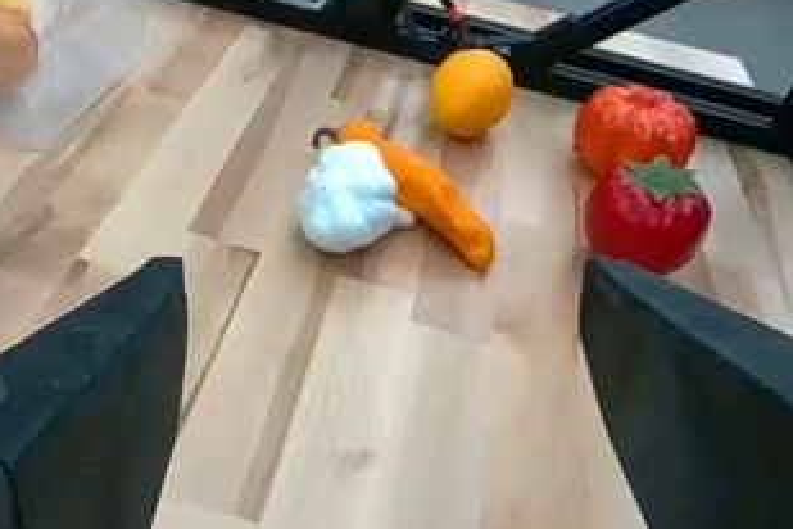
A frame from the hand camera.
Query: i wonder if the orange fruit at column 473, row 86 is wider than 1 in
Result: yes
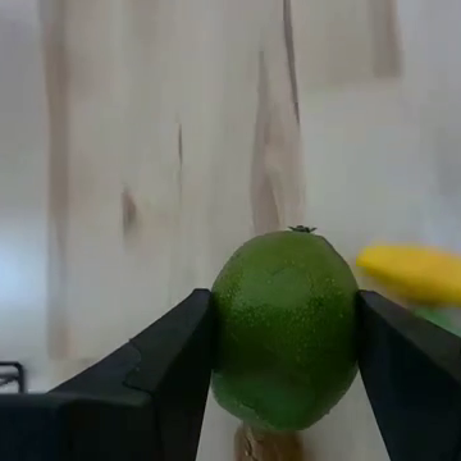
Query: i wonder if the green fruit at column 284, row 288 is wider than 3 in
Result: no
